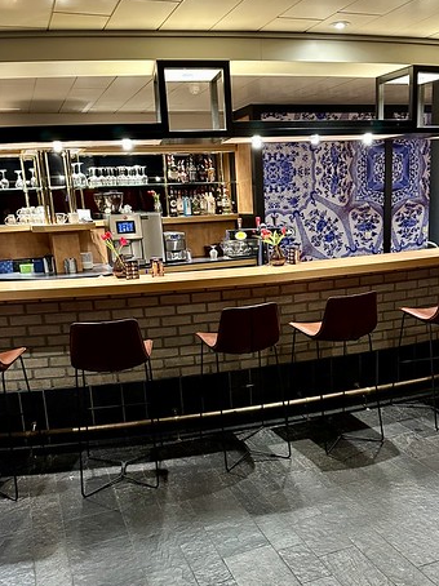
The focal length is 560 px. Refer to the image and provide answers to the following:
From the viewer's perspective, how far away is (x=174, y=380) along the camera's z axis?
4246 millimetres

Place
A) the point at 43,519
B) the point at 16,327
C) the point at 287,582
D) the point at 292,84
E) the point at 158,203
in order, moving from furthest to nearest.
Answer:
the point at 158,203 > the point at 292,84 > the point at 16,327 > the point at 43,519 > the point at 287,582

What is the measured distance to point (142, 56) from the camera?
14.3 ft

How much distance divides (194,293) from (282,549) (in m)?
2.00

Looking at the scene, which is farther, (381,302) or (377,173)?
(377,173)

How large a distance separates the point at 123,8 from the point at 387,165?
214 inches

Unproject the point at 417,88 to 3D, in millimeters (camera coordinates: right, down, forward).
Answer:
(1662, -1706, 4790)

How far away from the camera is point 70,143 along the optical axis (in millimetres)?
4126

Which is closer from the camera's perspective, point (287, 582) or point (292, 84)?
point (287, 582)

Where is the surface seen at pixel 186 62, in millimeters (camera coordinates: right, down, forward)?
(-233, -1660, 4231)

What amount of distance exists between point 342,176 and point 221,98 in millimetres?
4230

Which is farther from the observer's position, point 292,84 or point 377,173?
point 377,173

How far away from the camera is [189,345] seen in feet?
13.9

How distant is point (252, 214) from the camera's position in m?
7.96

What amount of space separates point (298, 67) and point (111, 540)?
3950 mm

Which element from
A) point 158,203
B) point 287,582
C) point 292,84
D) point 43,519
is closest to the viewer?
point 287,582

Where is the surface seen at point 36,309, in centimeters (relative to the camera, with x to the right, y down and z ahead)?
(-128, 12, 401)

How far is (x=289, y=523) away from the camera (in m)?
2.94

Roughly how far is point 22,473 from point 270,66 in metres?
3.65

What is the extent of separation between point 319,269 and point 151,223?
372 centimetres

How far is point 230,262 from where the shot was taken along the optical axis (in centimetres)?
756

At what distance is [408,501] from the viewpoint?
121 inches

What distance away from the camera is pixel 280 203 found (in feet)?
26.0
